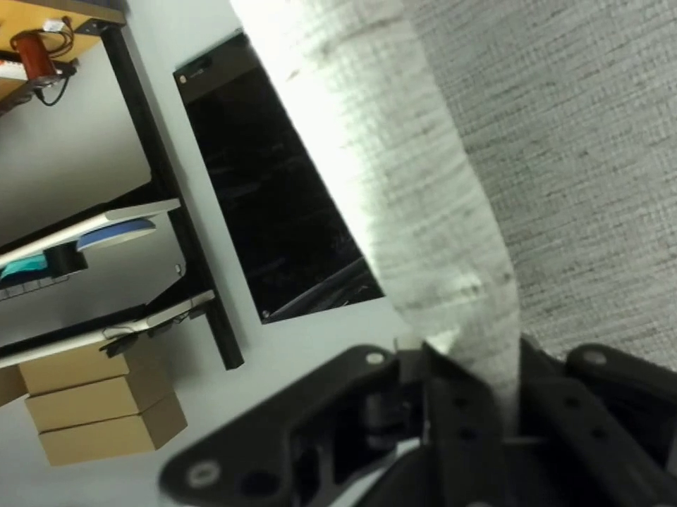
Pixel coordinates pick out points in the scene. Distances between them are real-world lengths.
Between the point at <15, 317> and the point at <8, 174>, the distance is 0.59m.
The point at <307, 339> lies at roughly 1.78m from the camera.
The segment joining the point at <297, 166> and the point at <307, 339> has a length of 0.58m.
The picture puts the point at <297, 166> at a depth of 1.67m.
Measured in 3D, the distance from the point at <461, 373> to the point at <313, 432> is 0.03m.
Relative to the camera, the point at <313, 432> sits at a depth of 0.10m.
